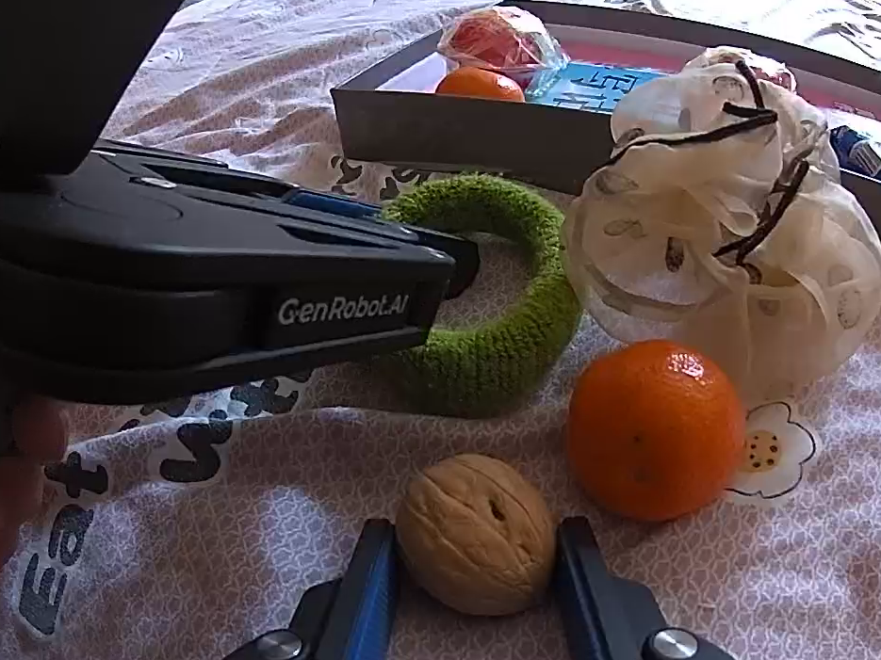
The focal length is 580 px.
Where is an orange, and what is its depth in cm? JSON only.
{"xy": [656, 430], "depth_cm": 11.3}
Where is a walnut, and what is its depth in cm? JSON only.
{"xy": [477, 534], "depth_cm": 10.6}
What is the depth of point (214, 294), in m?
0.06
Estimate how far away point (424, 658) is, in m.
0.10
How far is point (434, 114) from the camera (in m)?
0.21
